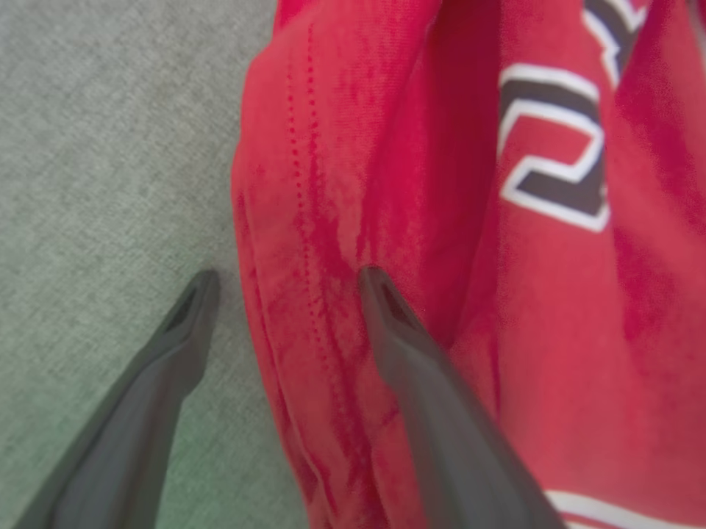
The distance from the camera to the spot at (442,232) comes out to 0.099 metres.
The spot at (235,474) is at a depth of 0.092 metres.
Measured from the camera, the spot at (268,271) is 0.087 metres away.
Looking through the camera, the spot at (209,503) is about 0.090 metres away.
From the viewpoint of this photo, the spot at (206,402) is 0.089 metres away.
